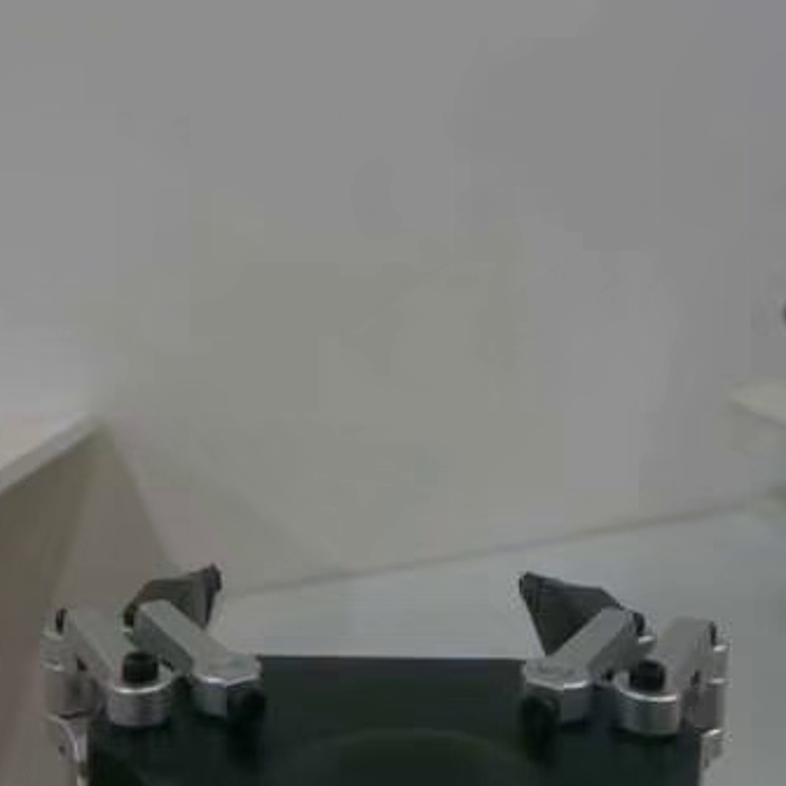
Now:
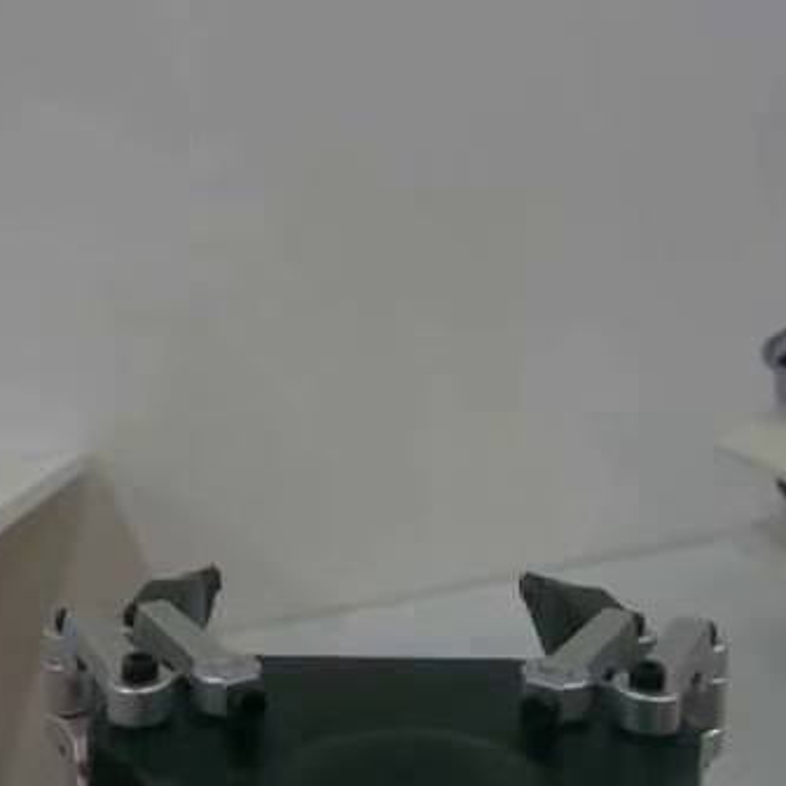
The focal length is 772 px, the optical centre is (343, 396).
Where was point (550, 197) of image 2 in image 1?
[568, 157]
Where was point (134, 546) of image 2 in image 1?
[143, 507]
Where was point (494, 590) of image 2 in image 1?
[509, 559]
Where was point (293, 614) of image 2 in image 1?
[300, 577]
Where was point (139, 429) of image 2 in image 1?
[147, 390]
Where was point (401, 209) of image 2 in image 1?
[414, 168]
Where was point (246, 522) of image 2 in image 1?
[254, 485]
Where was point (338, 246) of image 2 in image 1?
[349, 206]
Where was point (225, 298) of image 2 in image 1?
[235, 258]
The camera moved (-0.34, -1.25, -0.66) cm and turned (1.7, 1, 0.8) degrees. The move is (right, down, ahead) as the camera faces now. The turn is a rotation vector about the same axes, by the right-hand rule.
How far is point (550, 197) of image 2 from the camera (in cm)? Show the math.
In image 1: (568, 157)
Lens distortion: small
Corrected for the turn = (568, 157) rotated by (-1.7, -1, -0.8) degrees = (548, 180)
Disparity in y = 180 - 197 = -17 px
Pixels from centre = 180 - 396 = -216 px
Depth = (focal length * move down - pixels from centre * move ahead) / disparity = (772 * (-1.25) - (-216) * (-0.66)) / (-17) = (-965 - 142.56) / (-17) = -1107.56 / (-17) = 65.2 cm
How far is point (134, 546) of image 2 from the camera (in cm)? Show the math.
In image 1: (143, 507)
Lens distortion: small
Corrected for the turn = (143, 507) rotated by (-1.7, -1, -0.8) degrees = (129, 534)
Disparity in y = 534 - 546 = -12 px
Pixels from centre = 534 - 396 = 138 px
Depth = (focal length * move down - pixels from centre * move ahead) / disparity = (772 * (-1.25) - 138 * (-0.66)) / (-12) = (-965 - (-91.08)) / (-12) = -873.92 / (-12) = 72.8 cm
